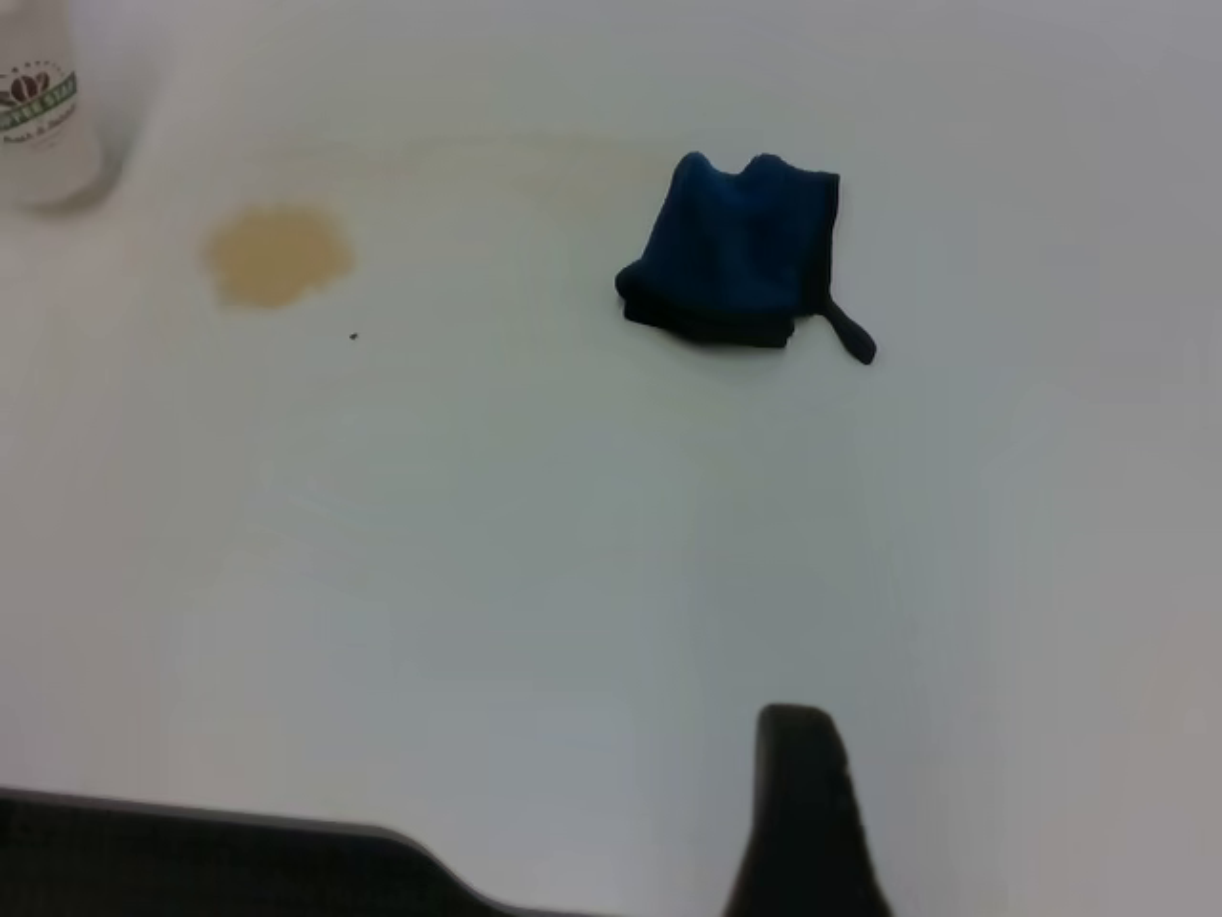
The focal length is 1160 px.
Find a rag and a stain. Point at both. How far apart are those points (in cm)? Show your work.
Rag: pixel (737, 266), depth ≈ 60.3 cm
Stain: pixel (279, 251), depth ≈ 62.7 cm
Gap in the image plane ≈ 24.4 cm
Depth gap = 62.7 − 60.3 = 2.4 cm
Distance = √(gap in the image plane² + depth gap²) = √(24.4² + 2.4²) = 24.5 cm
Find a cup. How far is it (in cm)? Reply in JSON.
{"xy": [39, 115], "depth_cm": 58.4}
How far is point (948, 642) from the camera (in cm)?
50.4
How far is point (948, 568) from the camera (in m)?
0.523
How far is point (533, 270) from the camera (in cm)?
61.9
